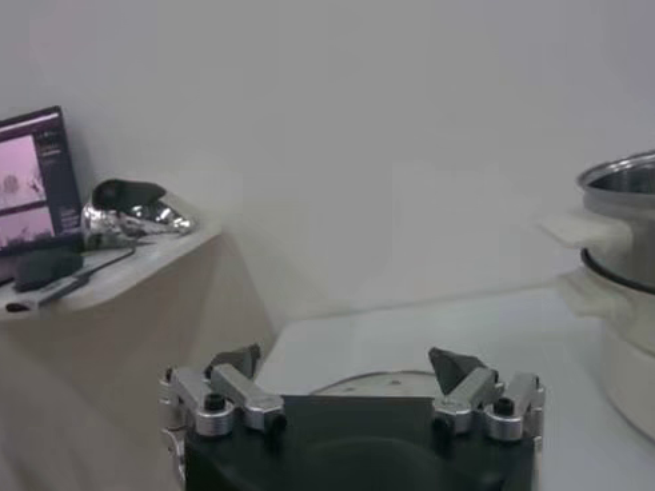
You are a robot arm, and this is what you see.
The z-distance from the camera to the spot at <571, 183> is sixty-eight centimetres.
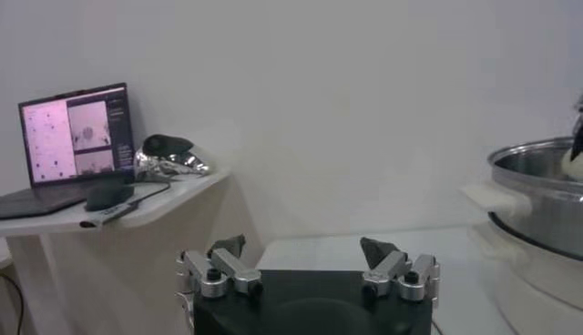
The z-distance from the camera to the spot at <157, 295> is ninety-one centimetres.
